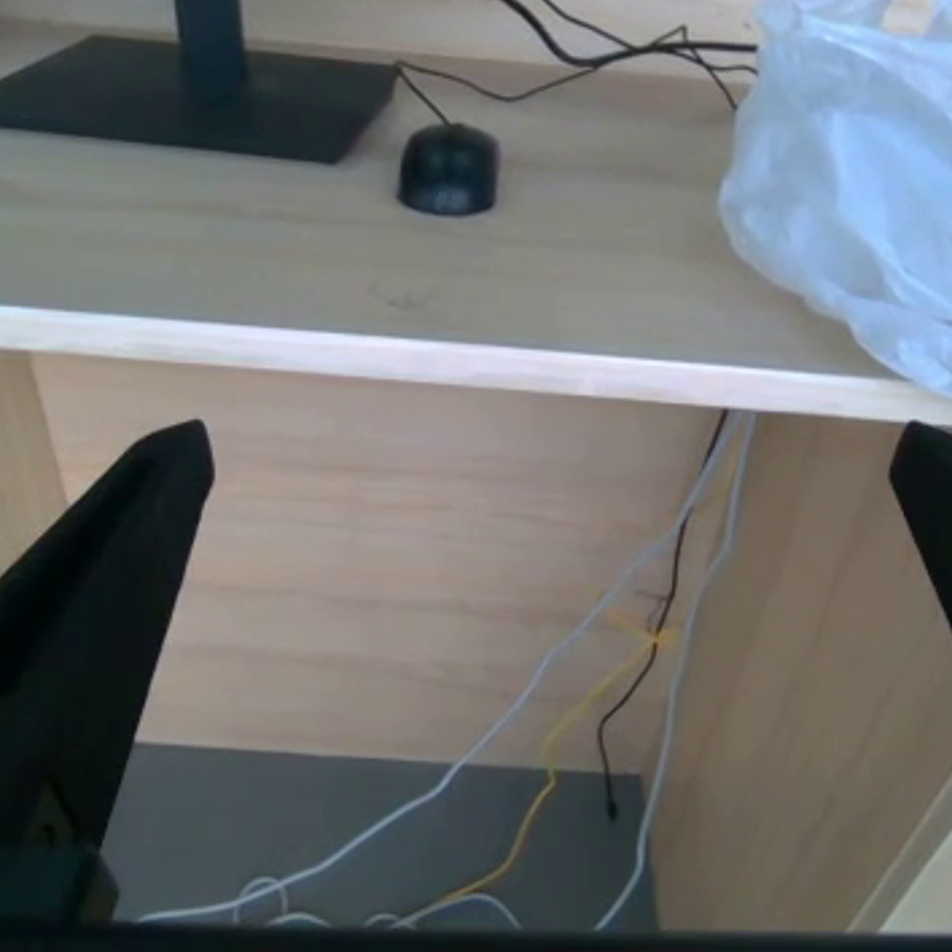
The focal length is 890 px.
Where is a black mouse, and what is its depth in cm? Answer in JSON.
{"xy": [450, 168], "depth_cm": 44.3}
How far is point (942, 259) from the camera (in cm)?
30.6
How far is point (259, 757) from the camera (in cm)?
118.9
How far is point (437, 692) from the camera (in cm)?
112.6
